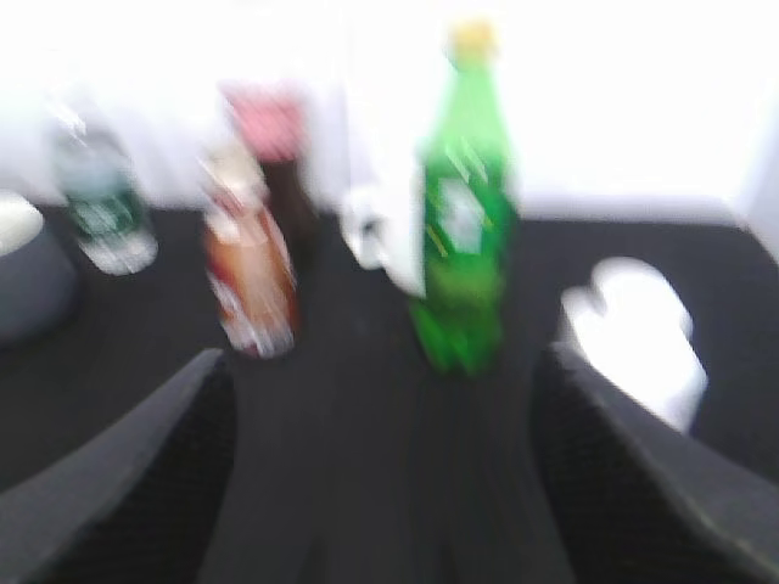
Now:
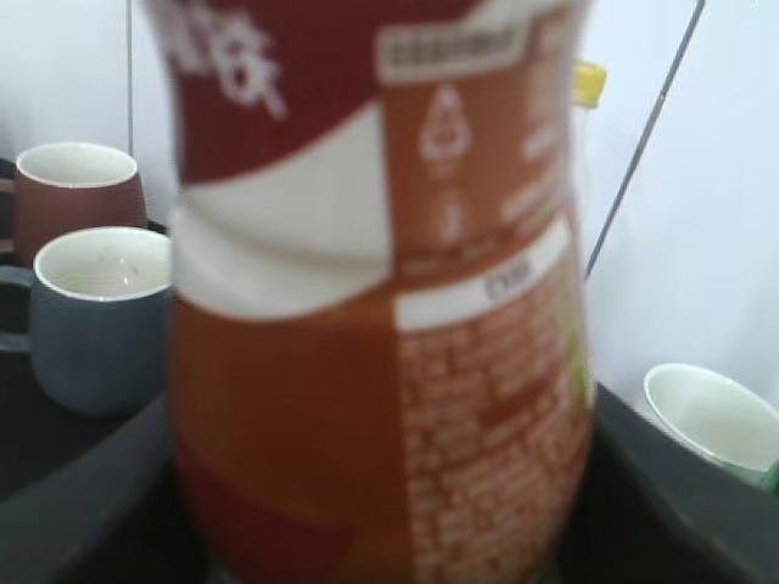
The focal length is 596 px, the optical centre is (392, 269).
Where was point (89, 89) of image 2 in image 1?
out of view
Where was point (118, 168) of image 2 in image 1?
out of view
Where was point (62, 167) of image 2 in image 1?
out of view
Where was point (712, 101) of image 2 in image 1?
out of view
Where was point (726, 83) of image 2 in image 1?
out of view
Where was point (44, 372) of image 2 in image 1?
out of view
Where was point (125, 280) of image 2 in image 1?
out of view
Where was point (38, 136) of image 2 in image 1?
out of view
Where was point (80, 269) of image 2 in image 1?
out of view
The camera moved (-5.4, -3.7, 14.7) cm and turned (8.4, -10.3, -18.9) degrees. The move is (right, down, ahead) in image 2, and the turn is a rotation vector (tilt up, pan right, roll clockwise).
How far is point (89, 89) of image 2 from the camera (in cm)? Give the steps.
In image 1: out of view, so can't triangulate
Depth by eye ≈ 53.7 cm
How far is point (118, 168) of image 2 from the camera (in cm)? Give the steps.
In image 1: out of view, so can't triangulate
Depth by eye ≈ 45.7 cm
